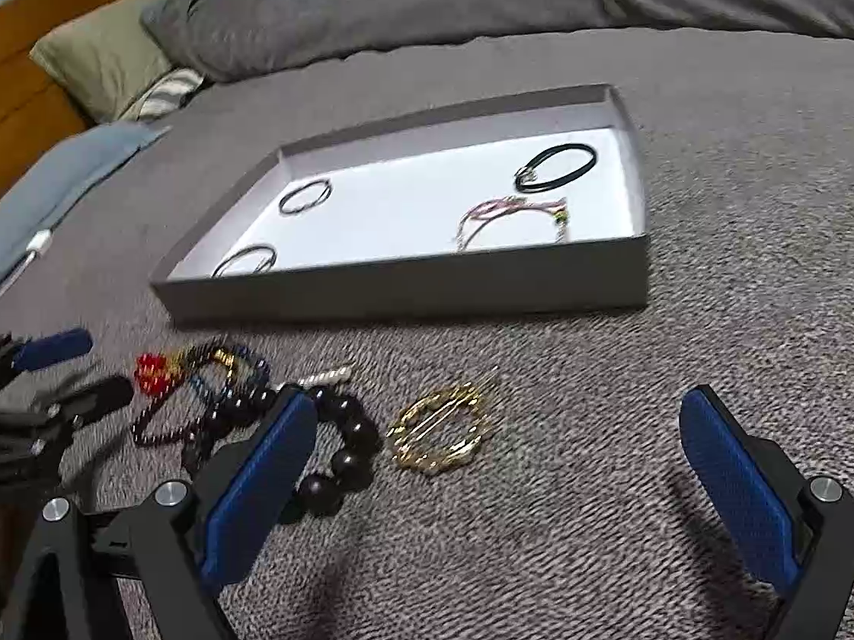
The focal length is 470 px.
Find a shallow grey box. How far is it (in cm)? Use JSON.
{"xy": [585, 274], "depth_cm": 18.7}
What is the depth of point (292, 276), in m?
0.210
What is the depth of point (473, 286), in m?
0.198
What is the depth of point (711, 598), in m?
0.092
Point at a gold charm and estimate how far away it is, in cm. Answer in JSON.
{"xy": [412, 446], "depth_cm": 15.9}
